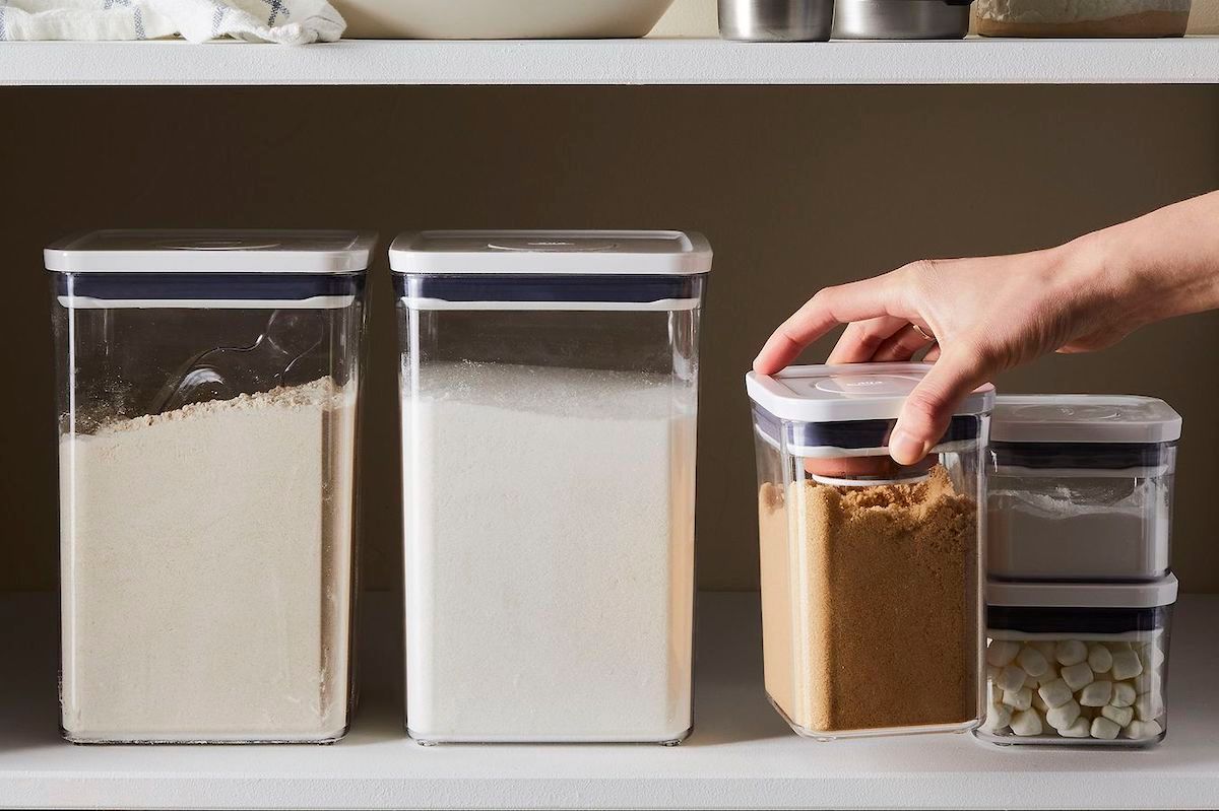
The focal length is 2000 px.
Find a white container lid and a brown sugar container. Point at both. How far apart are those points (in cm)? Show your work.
White container lid: pixel (213, 251), depth: about 94.8 cm
Brown sugar container: pixel (867, 553), depth: about 92.4 cm
Difference in the image plane: about 33.7 cm
Depth difference = 94.8 - 92.4 = 2.4 cm
Distance = sqrt(difference in the image plane^2 + depth difference^2) = sqrt(33.7^2 + 2.4^2) = 33.8 cm
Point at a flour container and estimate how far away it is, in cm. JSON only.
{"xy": [206, 480], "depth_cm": 95.6}
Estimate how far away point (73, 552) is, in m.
0.965
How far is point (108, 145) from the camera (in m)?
1.262
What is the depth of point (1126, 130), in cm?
125.5
